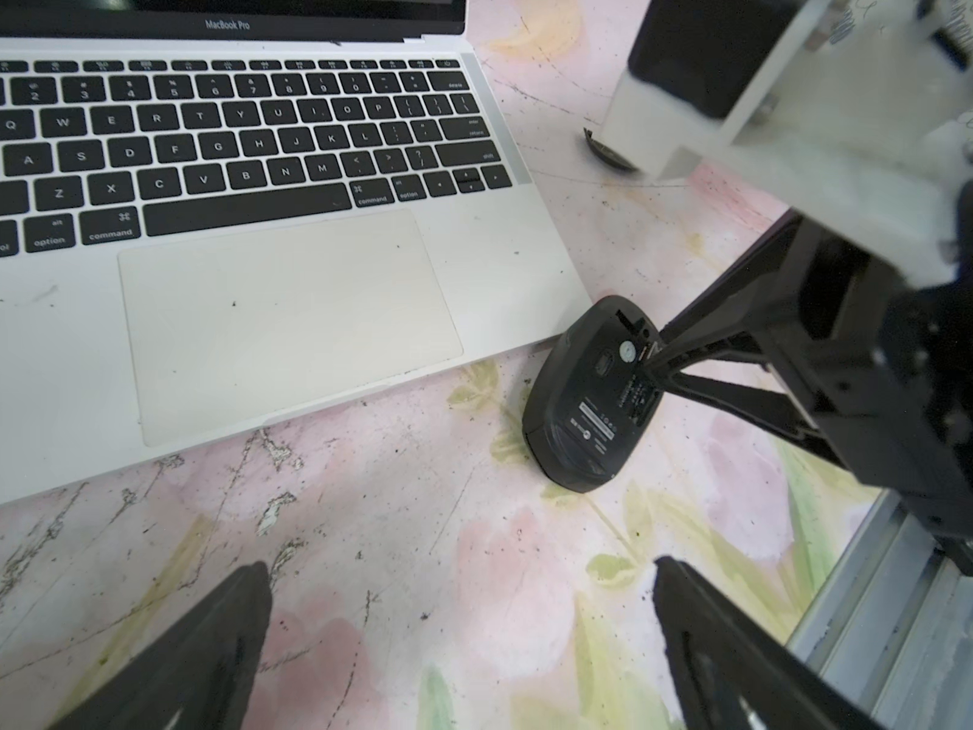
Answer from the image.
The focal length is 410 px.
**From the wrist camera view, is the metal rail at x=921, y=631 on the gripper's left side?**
No

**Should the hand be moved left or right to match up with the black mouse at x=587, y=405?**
Right.

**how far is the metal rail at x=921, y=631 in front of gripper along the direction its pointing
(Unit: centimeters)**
Approx. 7.8 centimeters.

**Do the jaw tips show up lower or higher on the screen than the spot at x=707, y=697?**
In the frame, the jaw tips appear higher than the spot at x=707, y=697.

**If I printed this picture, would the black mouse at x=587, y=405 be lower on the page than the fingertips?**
No.

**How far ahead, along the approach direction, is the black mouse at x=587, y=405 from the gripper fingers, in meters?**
0.098 meters in the pointing direction.

